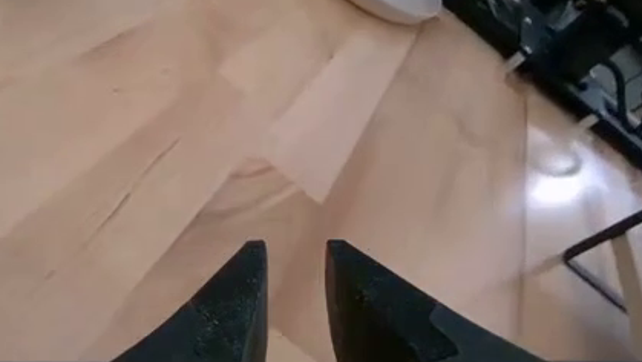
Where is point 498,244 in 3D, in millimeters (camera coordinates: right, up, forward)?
(113, -41, 338)

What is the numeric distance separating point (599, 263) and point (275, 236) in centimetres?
29.6

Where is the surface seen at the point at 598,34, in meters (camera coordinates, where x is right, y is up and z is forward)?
(0.287, 0.154, 0.557)

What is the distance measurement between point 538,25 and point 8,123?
63.0 centimetres

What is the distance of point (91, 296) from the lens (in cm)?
16.1

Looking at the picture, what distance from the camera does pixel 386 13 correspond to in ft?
1.439

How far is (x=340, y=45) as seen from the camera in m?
0.375

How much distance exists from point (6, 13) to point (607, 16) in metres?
0.560

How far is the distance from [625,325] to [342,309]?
35.6 centimetres

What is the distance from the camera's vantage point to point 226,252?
0.206 metres

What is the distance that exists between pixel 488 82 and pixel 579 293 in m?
0.226

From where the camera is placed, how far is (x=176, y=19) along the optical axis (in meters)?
0.278

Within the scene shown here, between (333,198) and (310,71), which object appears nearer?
(333,198)

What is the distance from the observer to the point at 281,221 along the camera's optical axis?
23.5 cm

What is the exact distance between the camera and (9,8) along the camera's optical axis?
21.0 cm

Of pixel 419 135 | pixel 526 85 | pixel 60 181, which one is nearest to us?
pixel 60 181

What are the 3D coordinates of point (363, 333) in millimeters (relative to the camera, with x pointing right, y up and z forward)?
(7, -26, 85)

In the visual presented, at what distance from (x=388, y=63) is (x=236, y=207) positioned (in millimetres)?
228

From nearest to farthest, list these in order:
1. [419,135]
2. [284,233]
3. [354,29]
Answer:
[284,233] → [419,135] → [354,29]

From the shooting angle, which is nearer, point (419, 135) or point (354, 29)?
point (419, 135)

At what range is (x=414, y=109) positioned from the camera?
0.381 metres

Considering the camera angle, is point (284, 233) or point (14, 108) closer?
point (14, 108)

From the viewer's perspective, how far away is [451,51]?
1.638 feet
